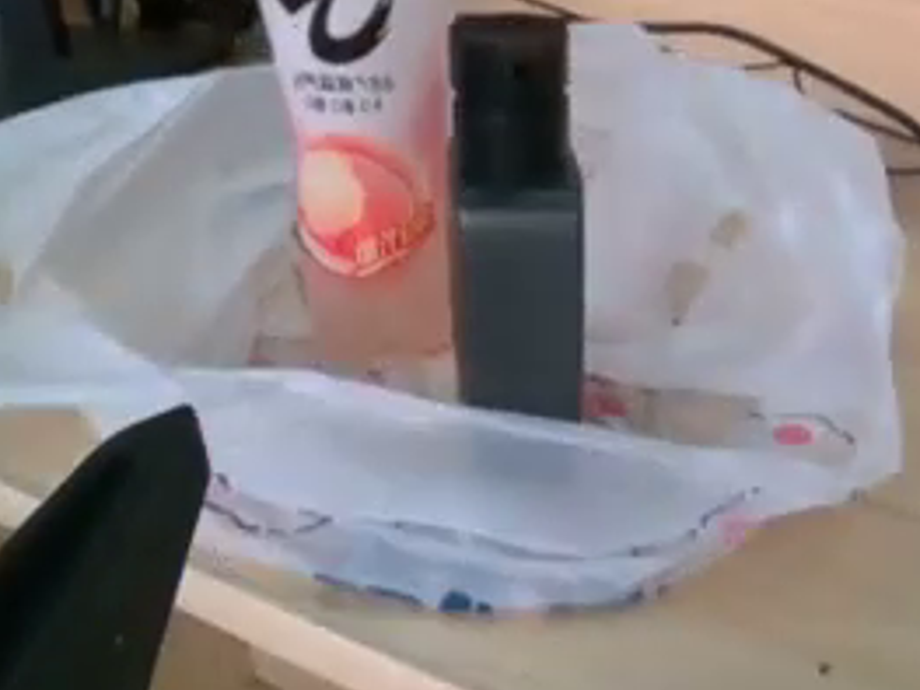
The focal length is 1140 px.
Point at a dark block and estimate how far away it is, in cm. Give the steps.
Location: (519, 208)
Edge pixels: (455, 217), (580, 216)
Size in the image = √((580 - 455)² + (217 - 216)²) = 125 px
True size ≈ 3.3 cm
Depth = focal length × true size / size in the image = 1140 × 3.3 / 125 = 30.1 cm
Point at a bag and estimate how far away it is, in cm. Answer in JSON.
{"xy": [505, 432], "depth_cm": 31.0}
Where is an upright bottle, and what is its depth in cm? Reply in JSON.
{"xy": [348, 99], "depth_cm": 36.3}
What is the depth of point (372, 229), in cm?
39.0
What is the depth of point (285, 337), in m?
0.405
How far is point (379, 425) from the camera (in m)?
0.315
